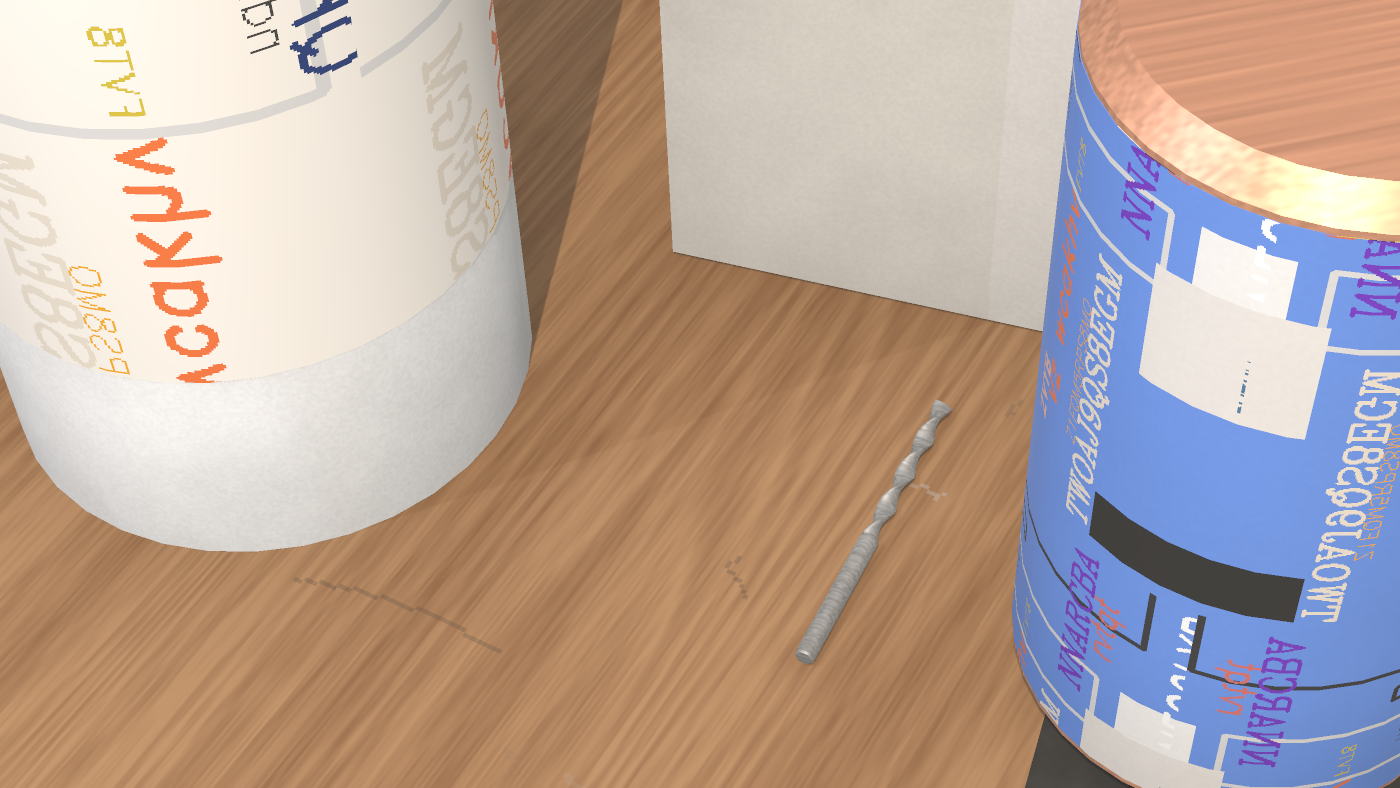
[request] Distance of the surface at (1159, 596) from the lens? Report lengths in metres. Answer in JSON.
[reply] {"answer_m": 0.307}
[request] please estimate depth for the surface at (349, 354)
Report lengths in metres. Answer in JSON.
[reply] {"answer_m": 0.353}
[request] how far away is the surface at (365, 382) from the camera in this shot
Report lengths in metres. Answer in JSON.
[reply] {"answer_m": 0.359}
[request] Any idea how far the surface at (497, 392) is from the surface at (1334, 505)? Report lengths in metres. Answer in JSON.
[reply] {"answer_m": 0.152}
